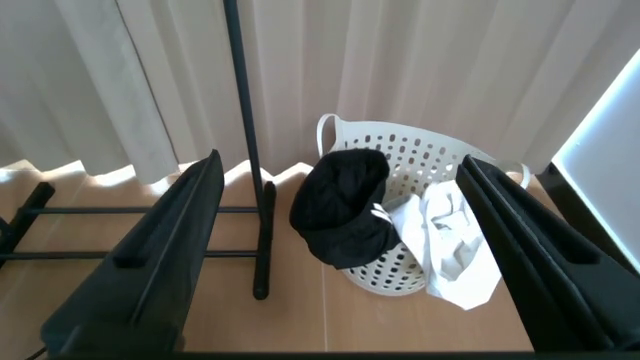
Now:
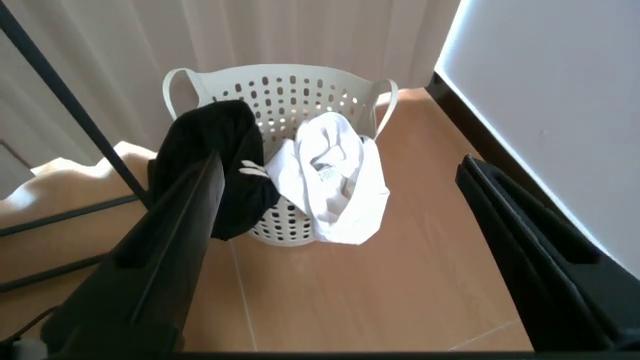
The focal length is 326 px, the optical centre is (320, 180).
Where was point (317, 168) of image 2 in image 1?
[437, 227]
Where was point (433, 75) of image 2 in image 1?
[549, 165]
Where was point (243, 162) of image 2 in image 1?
[374, 205]
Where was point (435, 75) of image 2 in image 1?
[551, 166]
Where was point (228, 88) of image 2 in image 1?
[359, 137]
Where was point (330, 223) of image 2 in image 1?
[448, 280]
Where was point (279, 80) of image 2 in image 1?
[404, 140]
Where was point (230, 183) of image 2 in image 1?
[362, 219]
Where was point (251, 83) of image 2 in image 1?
[379, 137]
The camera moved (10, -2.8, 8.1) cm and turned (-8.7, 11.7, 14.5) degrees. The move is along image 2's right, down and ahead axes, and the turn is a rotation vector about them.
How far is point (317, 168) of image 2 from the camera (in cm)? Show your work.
In image 1: (437, 227)
Lens distortion: small
Corrected for the turn = (437, 227) rotated by (8.7, -11.7, -14.5) degrees = (368, 156)
Shift in x = 368 - 317 = 51 px
Pixels from centre = 368 - 320 = 48 px
Depth = (focal length * move right - pixels from centre * move ahead) / shift = (326 * 10 - 48 * 8.1) / 51 = (3260 - 388.8) / 51 = 2871.2 / 51 = 56.3 cm
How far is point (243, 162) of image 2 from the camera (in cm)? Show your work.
In image 1: (374, 205)
Lens distortion: small
Corrected for the turn = (374, 205) rotated by (8.7, -11.7, -14.5) degrees = (306, 150)
Shift in x = 306 - 243 = 63 px
Pixels from centre = 306 - 320 = -14 px
Depth = (focal length * move right - pixels from centre * move ahead) / shift = (326 * 10 - (-14) * 8.1) / 63 = (3260 - (-113.4)) / 63 = 3373.4 / 63 = 53.5 cm
